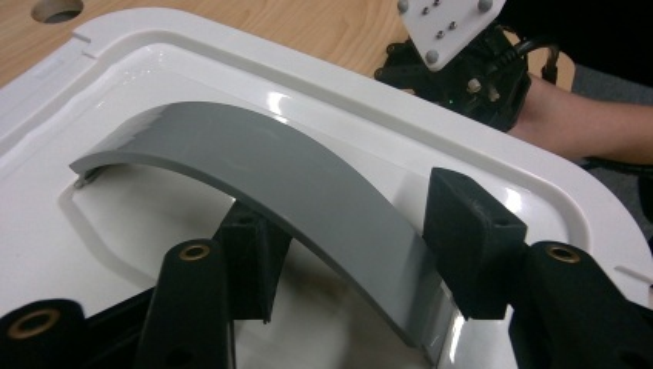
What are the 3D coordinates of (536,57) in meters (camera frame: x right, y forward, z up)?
(0.217, 0.343, 0.132)

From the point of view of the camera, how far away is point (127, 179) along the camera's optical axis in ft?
0.41

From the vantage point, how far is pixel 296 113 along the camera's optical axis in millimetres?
147

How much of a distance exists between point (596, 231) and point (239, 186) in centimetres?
12.3

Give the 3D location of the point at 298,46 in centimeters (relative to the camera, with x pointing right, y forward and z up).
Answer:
(-3.0, 35.1, 14.6)

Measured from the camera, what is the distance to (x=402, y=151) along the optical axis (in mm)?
140

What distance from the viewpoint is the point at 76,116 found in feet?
0.45

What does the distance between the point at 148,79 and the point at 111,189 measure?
57 mm

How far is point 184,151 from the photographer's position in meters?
0.08

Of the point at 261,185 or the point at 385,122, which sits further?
the point at 385,122

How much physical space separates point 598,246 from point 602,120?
192 millimetres

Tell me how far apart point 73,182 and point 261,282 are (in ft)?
0.32

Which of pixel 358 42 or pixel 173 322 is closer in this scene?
pixel 173 322

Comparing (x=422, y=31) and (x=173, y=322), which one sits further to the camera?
(x=422, y=31)

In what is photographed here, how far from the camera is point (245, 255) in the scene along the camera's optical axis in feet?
0.22

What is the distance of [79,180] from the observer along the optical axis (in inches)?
4.78

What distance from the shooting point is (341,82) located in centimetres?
14.6
